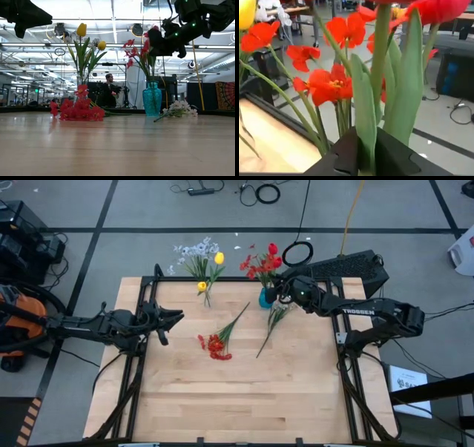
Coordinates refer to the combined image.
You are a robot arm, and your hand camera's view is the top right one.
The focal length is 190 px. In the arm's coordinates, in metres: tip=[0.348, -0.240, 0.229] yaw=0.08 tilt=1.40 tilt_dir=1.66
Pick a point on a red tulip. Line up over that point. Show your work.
Red tulip: pixel (440, 5)
Where the gripper would land: (365, 132)
Error right in the picture ≈ 0.044 m
Error up in the picture ≈ 0.030 m
Picture right, in the arm's axes = (cos(yaw), sin(yaw)) = (cos(0.08), sin(0.08)) = (0.997, 0.080)
Picture up, in the arm's axes = (-sin(yaw), cos(yaw)) = (-0.080, 0.997)
Move = error right × picture right + error up × picture up = 0.044 × (0.997, 0.080) + 0.030 × (-0.080, 0.997) = (0.041, 0.033) m
New position = tip + move = (0.348, -0.240) + (0.041, 0.033) = (0.389, -0.207) m
Distance to move = √(0.041² + 0.033²) = 0.053 m
Lined up to begin with (within 0.02 m)? 0.053 ≥ 0.02, so no
